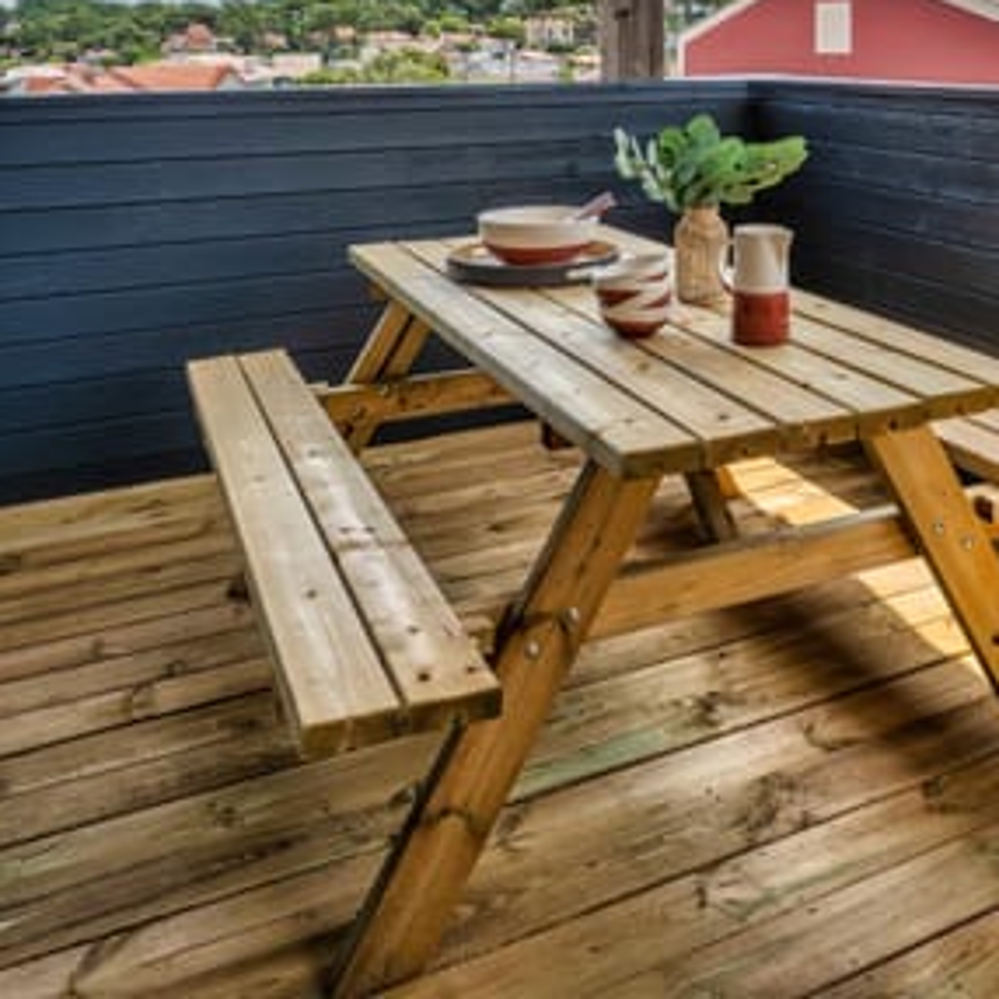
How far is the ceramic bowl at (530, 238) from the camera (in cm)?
220.7
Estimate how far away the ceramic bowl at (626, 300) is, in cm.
181.5
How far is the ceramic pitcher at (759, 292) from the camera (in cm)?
176.4
